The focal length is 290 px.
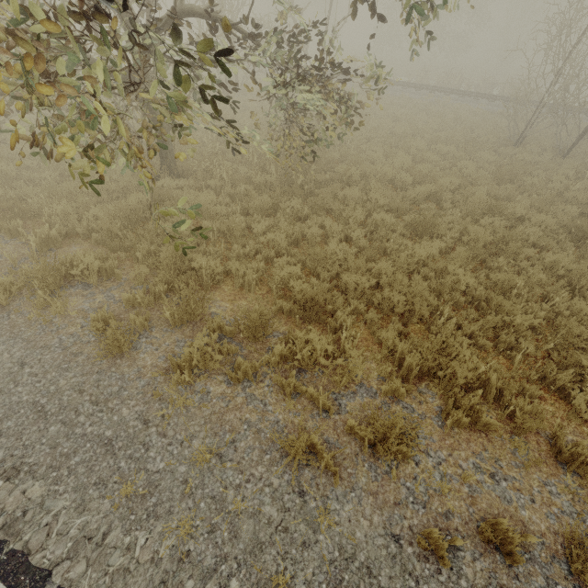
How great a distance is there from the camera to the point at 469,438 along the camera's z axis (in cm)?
374

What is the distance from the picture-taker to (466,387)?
4465mm

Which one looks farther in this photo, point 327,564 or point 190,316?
point 190,316

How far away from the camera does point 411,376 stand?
14.1 feet

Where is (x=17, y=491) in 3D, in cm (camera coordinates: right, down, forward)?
(-276, 198, 294)

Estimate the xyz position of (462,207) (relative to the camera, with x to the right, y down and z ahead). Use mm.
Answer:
(4722, -2432, 8234)

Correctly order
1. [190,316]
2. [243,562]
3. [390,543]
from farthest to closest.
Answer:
[190,316], [390,543], [243,562]

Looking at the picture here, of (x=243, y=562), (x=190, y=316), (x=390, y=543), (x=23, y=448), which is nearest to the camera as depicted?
(x=243, y=562)

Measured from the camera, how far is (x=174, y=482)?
3121 mm

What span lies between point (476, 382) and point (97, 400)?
522cm

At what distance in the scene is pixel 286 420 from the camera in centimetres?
370

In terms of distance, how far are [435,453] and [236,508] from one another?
2.38m

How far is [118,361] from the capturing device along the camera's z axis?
13.5ft

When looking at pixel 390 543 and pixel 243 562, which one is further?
pixel 390 543

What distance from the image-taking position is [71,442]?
3.32 meters

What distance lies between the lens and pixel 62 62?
279cm

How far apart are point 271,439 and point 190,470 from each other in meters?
0.93

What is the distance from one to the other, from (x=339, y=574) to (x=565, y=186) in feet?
45.3

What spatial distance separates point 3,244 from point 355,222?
7350 millimetres

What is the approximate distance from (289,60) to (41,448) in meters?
7.00

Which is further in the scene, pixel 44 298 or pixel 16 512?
pixel 44 298

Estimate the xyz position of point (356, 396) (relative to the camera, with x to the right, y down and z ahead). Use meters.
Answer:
(0.85, 1.40, 4.02)
